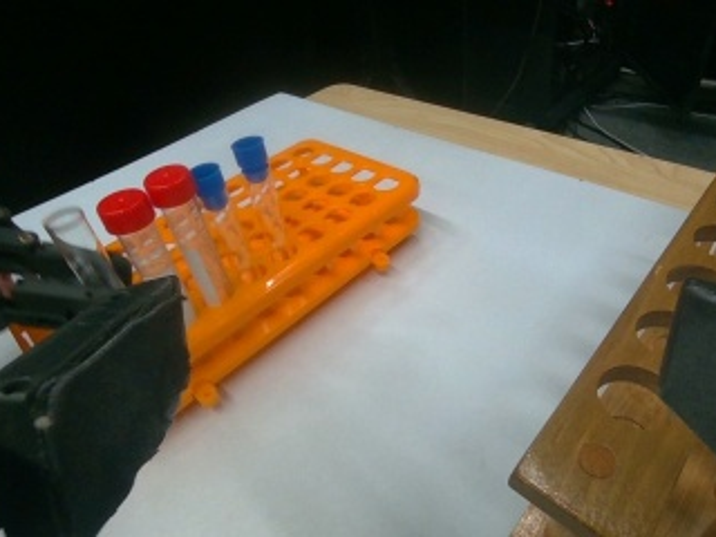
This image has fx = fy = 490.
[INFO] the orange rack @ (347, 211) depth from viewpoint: 0.312 meters
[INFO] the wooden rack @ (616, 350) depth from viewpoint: 0.158 meters
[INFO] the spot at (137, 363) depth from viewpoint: 0.072 meters
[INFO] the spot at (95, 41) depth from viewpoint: 0.925 meters
